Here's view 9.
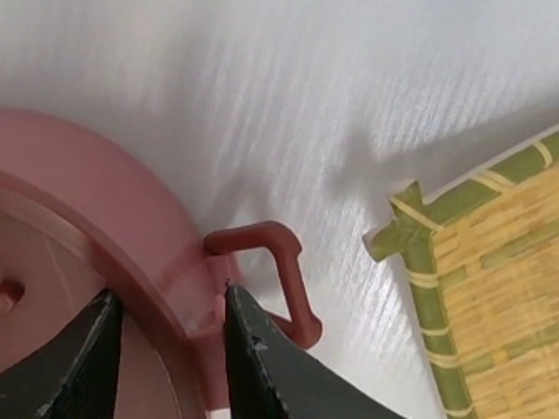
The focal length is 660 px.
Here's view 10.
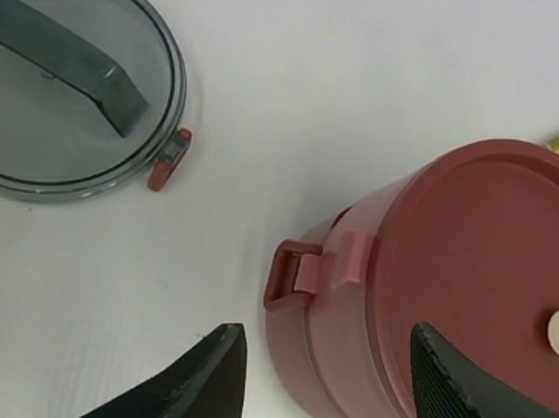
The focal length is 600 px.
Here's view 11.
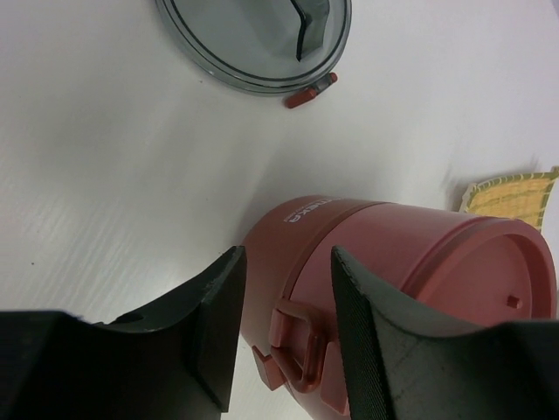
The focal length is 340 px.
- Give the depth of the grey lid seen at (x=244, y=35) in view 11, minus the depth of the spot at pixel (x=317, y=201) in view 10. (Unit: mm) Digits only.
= -185
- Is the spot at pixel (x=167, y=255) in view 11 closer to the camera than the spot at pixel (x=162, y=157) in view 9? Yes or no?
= No.
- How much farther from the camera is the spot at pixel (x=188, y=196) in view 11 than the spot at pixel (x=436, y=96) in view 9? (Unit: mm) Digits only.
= 47
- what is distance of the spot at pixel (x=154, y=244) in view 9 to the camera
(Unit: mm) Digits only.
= 158
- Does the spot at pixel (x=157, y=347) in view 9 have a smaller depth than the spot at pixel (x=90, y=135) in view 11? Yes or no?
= Yes.
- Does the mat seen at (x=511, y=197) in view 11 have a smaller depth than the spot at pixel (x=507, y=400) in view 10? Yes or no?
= No.
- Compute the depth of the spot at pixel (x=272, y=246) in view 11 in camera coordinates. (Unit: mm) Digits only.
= 222
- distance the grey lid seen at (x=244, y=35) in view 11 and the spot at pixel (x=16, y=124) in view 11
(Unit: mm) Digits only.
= 145
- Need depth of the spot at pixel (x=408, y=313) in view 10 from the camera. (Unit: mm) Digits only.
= 231
